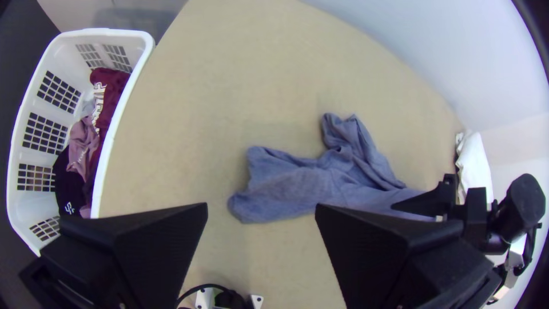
**Question:** What is the depth separation between the white basket located at (125,91) and point (117,67), the farther of the two? No need to be exact.
**Answer:** Approximately 0.11m

**Question:** Which has the larger distance to the camera, point (212,50) or point (398,44)?
**Answer:** Point (398,44)

**Question:** Is point (393,31) more distant from the camera than 0.9m?
**Answer:** Nope

**Question:** Which is closer to where the photo was taken from, point (174,175) or point (304,115)?
**Answer:** Point (174,175)

**Question:** How far away from the viewer does point (404,113) sit? No need to be exact.
**Answer:** Approximately 0.41m

